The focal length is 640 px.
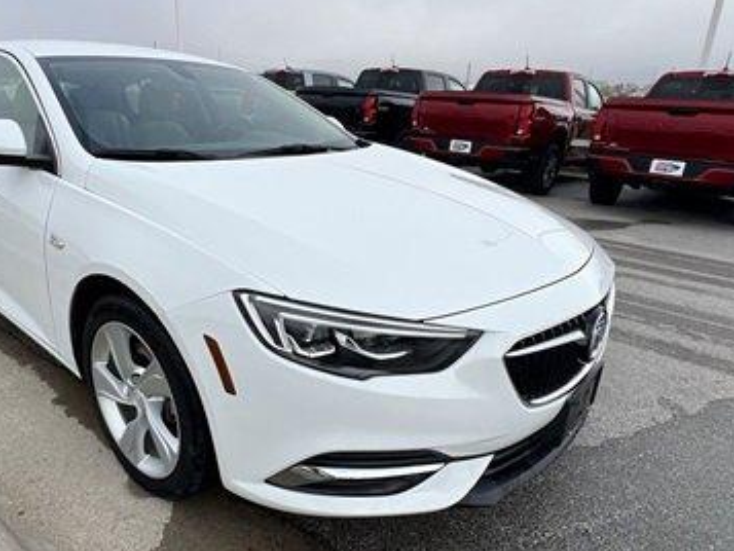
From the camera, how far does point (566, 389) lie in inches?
82.2

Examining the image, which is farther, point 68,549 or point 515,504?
point 515,504

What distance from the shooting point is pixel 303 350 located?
1.73 metres

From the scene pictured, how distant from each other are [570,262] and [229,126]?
1.63m

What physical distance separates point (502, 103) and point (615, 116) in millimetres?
1369

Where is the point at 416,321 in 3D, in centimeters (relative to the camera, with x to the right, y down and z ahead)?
(12, 12, 174)

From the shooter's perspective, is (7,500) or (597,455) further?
(597,455)

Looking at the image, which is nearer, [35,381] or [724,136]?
[35,381]

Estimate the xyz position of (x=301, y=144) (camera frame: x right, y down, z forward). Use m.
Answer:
(-0.32, -0.61, 3.02)

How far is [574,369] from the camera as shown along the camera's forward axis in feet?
7.01

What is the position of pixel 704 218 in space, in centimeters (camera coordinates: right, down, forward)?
(403, -68, 843)

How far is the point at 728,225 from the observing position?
8114mm

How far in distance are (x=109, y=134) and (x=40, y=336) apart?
3.08 feet

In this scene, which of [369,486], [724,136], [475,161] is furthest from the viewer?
[475,161]

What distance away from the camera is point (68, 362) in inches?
98.8

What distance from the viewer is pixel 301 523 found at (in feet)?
7.48

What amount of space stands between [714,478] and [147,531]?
228 centimetres

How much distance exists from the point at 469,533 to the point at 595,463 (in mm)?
783

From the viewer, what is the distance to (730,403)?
3.50 metres

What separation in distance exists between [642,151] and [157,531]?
6996mm

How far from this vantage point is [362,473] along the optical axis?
179 centimetres

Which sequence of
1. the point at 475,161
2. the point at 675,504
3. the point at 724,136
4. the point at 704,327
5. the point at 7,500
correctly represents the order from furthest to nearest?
the point at 475,161, the point at 724,136, the point at 704,327, the point at 675,504, the point at 7,500

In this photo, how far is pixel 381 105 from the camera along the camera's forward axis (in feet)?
38.5
